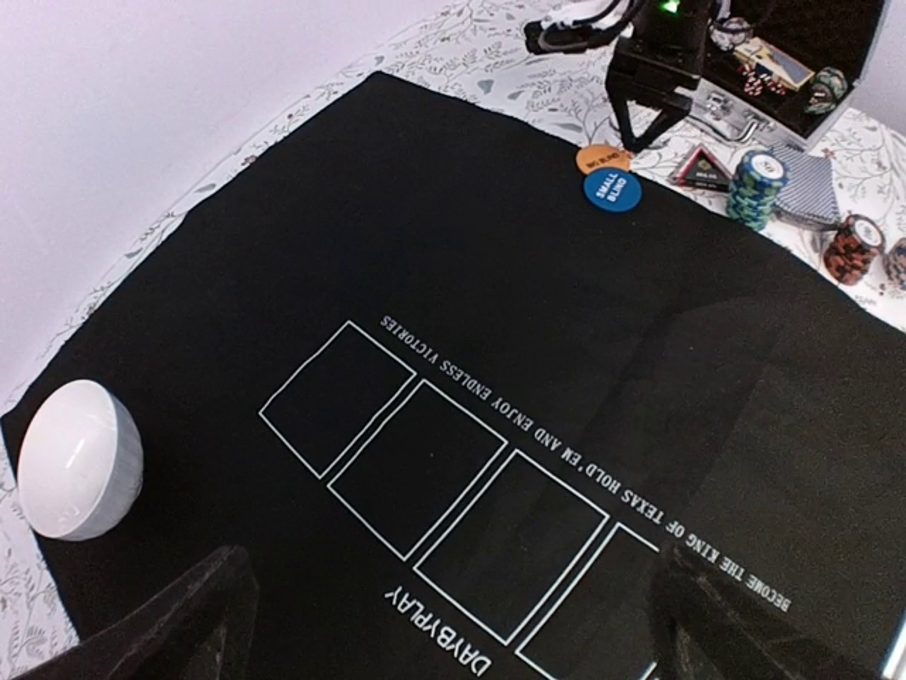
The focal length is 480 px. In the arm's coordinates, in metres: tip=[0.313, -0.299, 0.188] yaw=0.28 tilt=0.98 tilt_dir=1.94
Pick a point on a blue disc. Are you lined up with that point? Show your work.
Blue disc: at (612, 187)
Where the gripper would land if lowered straight down: (490, 584)
Offset right in the image ≈ 0.113 m
Offset up in the image ≈ 0.289 m
Image right, in the arm's axes = (cos(yaw), sin(yaw)) = (cos(0.28), sin(0.28)) = (0.961, 0.276)
Image up, in the arm's axes = (-sin(yaw), cos(yaw)) = (-0.276, 0.961)
Move = offset right × image right + offset up × image up = 0.113 × (0.961, 0.276) + 0.289 × (-0.276, 0.961) = (0.029, 0.309) m
Target = tip + move = (0.313, -0.299) + (0.029, 0.309) = (0.342, 0.010) m
Distance to move = √(0.029² + 0.309²) = 0.310 m
Lined up (within 0.02 m)? 0.310 ≥ 0.02, so no
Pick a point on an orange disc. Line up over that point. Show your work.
Orange disc: at (596, 156)
Where the gripper would land if lowered straight down: (490, 584)
Offset right in the image ≈ 0.109 m
Offset up in the image ≈ 0.333 m
Image right, in the arm's axes = (cos(yaw), sin(yaw)) = (cos(0.28), sin(0.28)) = (0.961, 0.276)
Image up, in the arm's axes = (-sin(yaw), cos(yaw)) = (-0.276, 0.961)
Move = offset right × image right + offset up × image up = 0.109 × (0.961, 0.276) + 0.333 × (-0.276, 0.961) = (0.013, 0.350) m
Target = tip + move = (0.313, -0.299) + (0.013, 0.350) = (0.326, 0.051) m
Distance to move = √(0.013² + 0.350²) = 0.350 m
Lined up before the move (within 0.02 m)? 0.350 ≥ 0.02, so no
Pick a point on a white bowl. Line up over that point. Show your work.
White bowl: at (79, 459)
Where the gripper would land if lowered straight down: (490, 584)
Offset right in the image ≈ -0.313 m
Offset up in the image ≈ 0.060 m
Image right, in the arm's axes = (cos(yaw), sin(yaw)) = (cos(0.28), sin(0.28)) = (0.961, 0.276)
Image up, in the arm's axes = (-sin(yaw), cos(yaw)) = (-0.276, 0.961)
Move = offset right × image right + offset up × image up = -0.313 × (0.961, 0.276) + 0.060 × (-0.276, 0.961) = (-0.317, -0.029) m
Target = tip + move = (0.313, -0.299) + (-0.317, -0.029) = (-0.004, -0.328) m
Distance to move = √((-0.317)² + (-0.029)²) = 0.318 m
Lined up before the move (within 0.02 m)? 0.318 ≥ 0.02, so no
